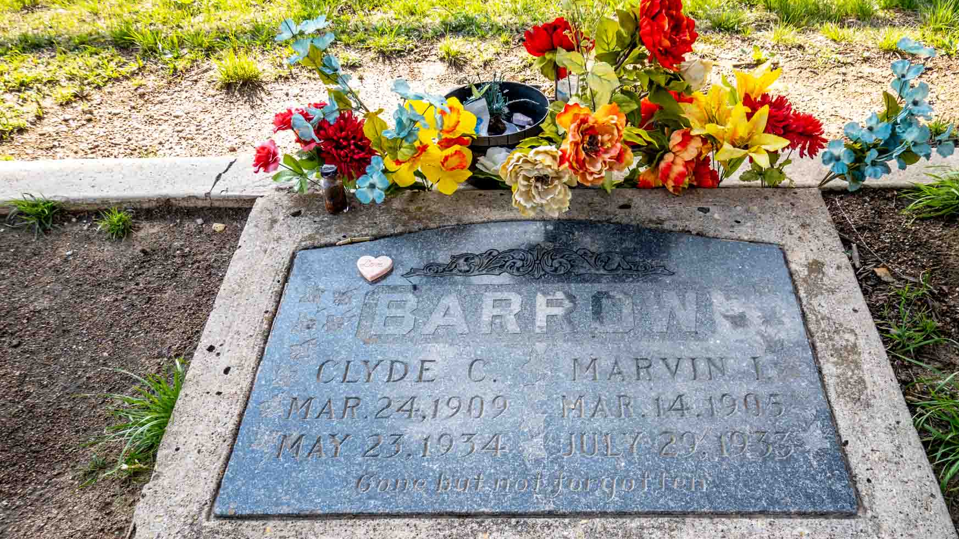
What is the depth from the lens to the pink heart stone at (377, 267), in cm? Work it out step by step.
Edge pixels: (356, 264), (393, 264)
Physical span parallel to the image plane ≈ 11.3 cm
Span in the image = 393 - 356 = 37 px
Focal length ≈ 720 px
Depth = focal length · physical span / span in the image = 720 · 11.3 / 37 = 219.9 cm
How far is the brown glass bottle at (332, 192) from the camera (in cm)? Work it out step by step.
Edge pixels: (330, 164), (337, 214)
Physical span parallel to the image plane ≈ 16.3 cm
Span in the image = √((337 - 330)² + (214 - 164)²) = 50 px
Depth = focal length · physical span / span in the image = 720 · 16.3 / 50 = 234.7 cm
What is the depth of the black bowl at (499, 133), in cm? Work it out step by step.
Edge pixels: (445, 97), (546, 97)
Physical span parallel to the image plane ≈ 36.3 cm
Span in the image = 546 - 445 = 101 px
Depth = focal length · physical span / span in the image = 720 · 36.3 / 101 = 258.8 cm
